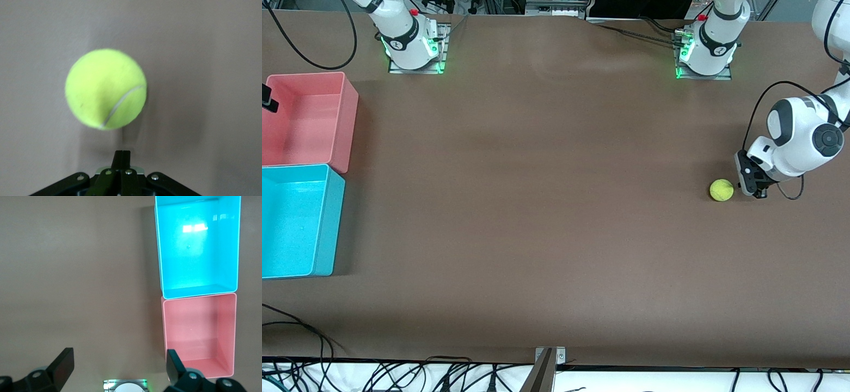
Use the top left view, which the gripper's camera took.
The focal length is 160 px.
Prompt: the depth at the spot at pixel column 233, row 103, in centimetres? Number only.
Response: 17.7

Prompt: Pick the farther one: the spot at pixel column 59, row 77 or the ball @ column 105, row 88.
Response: spot at pixel column 59, row 77

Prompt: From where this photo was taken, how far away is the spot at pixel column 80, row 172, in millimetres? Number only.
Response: 115

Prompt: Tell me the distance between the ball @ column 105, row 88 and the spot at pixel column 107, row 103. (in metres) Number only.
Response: 0.012

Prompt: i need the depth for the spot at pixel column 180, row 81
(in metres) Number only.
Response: 0.169

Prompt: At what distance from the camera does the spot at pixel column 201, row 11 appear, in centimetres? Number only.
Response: 16.1

